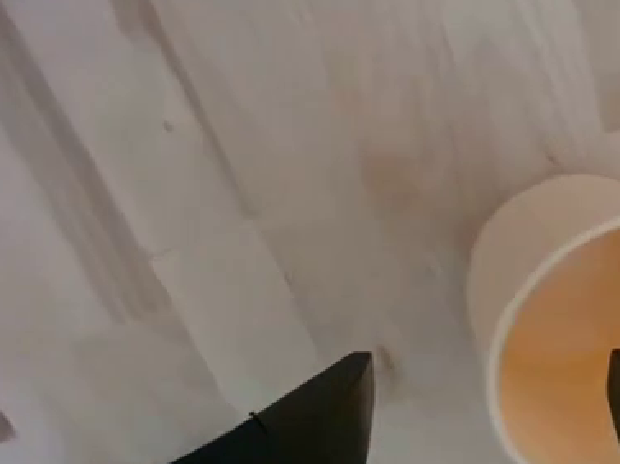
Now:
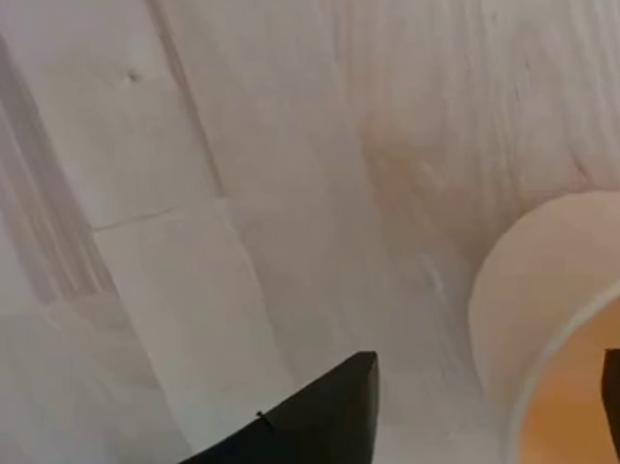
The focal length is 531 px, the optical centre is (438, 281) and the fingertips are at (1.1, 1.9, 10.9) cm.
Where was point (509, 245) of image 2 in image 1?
[491, 233]
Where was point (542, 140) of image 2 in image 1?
[513, 137]
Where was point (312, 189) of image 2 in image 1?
[323, 203]
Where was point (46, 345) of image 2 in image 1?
[122, 357]
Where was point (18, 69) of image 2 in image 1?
[79, 135]
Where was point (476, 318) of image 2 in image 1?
[472, 300]
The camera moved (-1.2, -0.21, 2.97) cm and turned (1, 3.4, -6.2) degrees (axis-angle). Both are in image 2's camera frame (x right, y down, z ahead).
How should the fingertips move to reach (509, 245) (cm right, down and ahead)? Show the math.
In image 1: (491, 233)
Lens distortion: small
With the camera's turn undone = (491, 233) rotated by (-1, -3.4, 6.2) degrees = (464, 247)
Parallax in x = 464 - 509 = -45 px
Pixels from centre = 464 - 438 = 26 px
Depth = (focal length * move right - pixels from centre * move ahead) / parallax = (531 * (-1.2) - 26 * 2.97) / (-45) = (-637.2 - 77.22) / (-45) = -714.42 / (-45) = 15.9 cm
Right of the camera = (x - centre x) * depth / focal length = (509 - 438) * 15.9 / 531 = 2.1 cm
Down from the camera = (y - centre y) * depth / focal length = (245 - 281) * 15.9 / 531 = -1.1 cm
From the fingertips = (right, down, depth) - fingertips = (2.1, -1.1, 15.9) - (1.1, 1.9, 10.9) = (1.0, -3.0, 5.0) cm
Between the fingers? no
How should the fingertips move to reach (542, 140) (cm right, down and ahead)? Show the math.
In image 1: (513, 137)
Lens distortion: small
With the camera's turn undone = (513, 137) rotated by (-1, -3.4, 6.2) degrees = (495, 155)
Parallax in x = 495 - 542 = -47 px
Pixels from centre = 495 - 438 = 57 px
Depth = (focal length * move right - pixels from centre * move ahead) / parallax = (531 * (-1.2) - 57 * 2.97) / (-47) = (-637.2 - 169.29) / (-47) = -806.49 / (-47) = 17.2 cm
Right of the camera = (x - centre x) * depth / focal length = (542 - 438) * 17.2 / 531 = 3.4 cm
Down from the camera = (y - centre y) * depth / focal length = (140 - 281) * 17.2 / 531 = -4.6 cm
From the fingertips = (right, down, depth) - fingertips = (3.4, -4.6, 17.2) - (1.1, 1.9, 10.9) = (2.3, -6.5, 6.3) cm
Between the fingers? no
